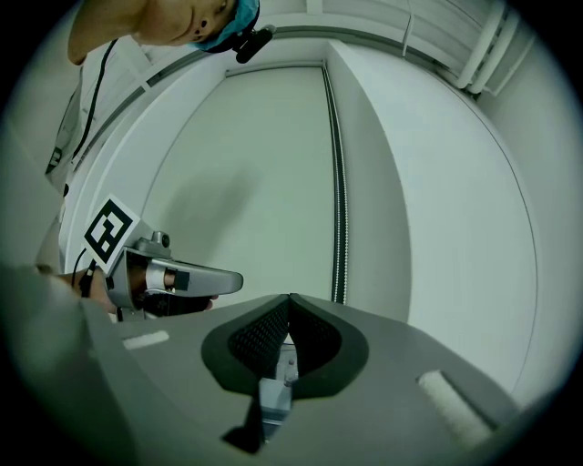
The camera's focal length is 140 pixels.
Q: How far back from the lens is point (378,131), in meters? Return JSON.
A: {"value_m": 0.187}
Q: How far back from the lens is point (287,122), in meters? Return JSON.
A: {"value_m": 0.462}
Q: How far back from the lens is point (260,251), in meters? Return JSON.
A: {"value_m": 0.354}
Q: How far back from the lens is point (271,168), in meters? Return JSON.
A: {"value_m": 0.412}
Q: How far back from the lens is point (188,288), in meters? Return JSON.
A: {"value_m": 0.117}
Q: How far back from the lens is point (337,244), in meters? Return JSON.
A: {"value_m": 0.346}
